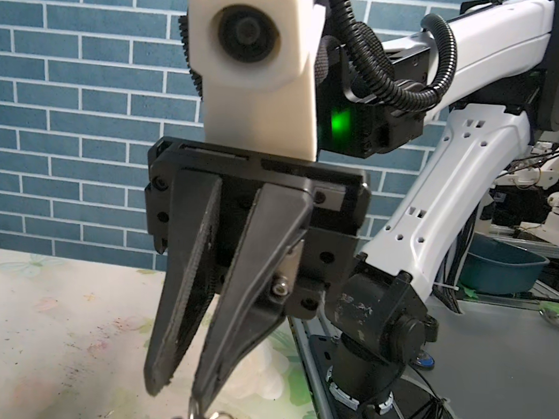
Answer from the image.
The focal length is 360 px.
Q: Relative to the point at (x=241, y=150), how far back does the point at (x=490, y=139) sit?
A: 25.8 cm
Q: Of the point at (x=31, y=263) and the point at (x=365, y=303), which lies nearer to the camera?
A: the point at (x=365, y=303)
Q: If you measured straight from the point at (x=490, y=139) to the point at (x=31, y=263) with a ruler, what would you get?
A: 67.2 cm
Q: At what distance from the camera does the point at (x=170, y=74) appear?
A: 60.6 cm
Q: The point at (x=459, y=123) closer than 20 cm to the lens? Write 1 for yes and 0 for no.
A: 0
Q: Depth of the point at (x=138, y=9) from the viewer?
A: 57.2 cm
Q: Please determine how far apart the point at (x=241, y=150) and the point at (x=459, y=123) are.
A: 33.8 cm
